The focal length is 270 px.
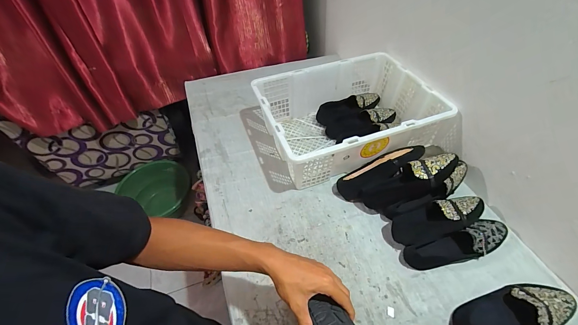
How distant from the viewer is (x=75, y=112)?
1.091 m

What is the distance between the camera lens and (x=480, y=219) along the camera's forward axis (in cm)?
63.2

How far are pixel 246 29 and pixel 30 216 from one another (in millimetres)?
1146

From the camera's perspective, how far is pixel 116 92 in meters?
1.076

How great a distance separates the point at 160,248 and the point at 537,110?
2.401 feet

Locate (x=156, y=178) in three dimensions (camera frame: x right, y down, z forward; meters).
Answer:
(-0.850, 0.105, 1.700)

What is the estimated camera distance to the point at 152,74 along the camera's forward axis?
1.139 m

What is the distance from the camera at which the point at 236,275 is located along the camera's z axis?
0.577 metres

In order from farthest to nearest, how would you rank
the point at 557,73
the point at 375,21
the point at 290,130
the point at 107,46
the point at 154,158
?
1. the point at 154,158
2. the point at 375,21
3. the point at 107,46
4. the point at 290,130
5. the point at 557,73

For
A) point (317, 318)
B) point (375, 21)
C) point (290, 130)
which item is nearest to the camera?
point (317, 318)

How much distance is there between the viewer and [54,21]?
89.3 centimetres

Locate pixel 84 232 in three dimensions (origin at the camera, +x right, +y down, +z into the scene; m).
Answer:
(-0.220, 0.075, 0.285)

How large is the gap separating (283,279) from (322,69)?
688mm

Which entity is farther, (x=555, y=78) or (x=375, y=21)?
(x=375, y=21)

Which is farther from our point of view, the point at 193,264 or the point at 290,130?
the point at 290,130

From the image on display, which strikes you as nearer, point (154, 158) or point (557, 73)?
point (557, 73)

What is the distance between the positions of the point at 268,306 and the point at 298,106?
2.019ft

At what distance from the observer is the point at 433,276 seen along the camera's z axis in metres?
0.580

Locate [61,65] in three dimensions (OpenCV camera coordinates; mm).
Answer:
(-837, -358, 977)

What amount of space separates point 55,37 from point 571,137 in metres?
1.448

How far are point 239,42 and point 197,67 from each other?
0.222 metres

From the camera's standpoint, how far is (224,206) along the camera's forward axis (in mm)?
693

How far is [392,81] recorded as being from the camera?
2.873 ft
